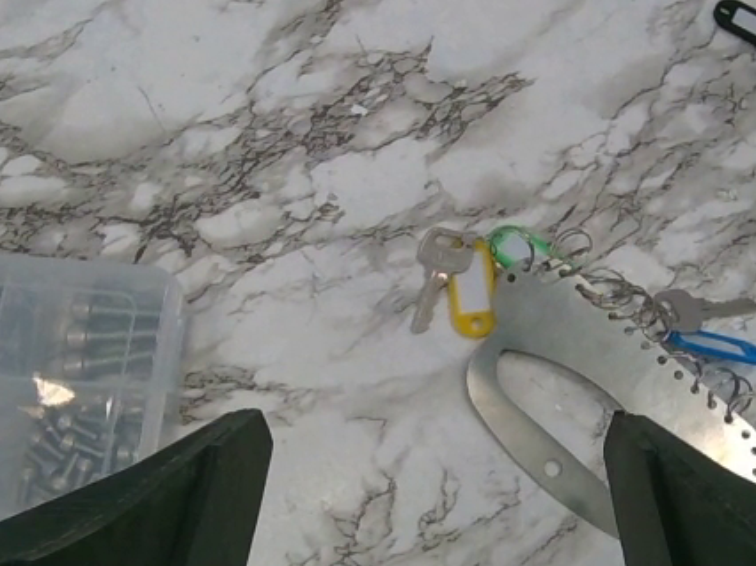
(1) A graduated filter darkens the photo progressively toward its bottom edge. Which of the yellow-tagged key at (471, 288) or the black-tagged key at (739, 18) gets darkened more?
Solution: the yellow-tagged key
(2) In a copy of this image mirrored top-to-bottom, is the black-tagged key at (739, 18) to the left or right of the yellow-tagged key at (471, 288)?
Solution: right
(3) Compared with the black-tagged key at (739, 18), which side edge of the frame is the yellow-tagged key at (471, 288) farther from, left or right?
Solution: right
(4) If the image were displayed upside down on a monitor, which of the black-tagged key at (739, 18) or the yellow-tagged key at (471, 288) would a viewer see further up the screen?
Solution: the yellow-tagged key
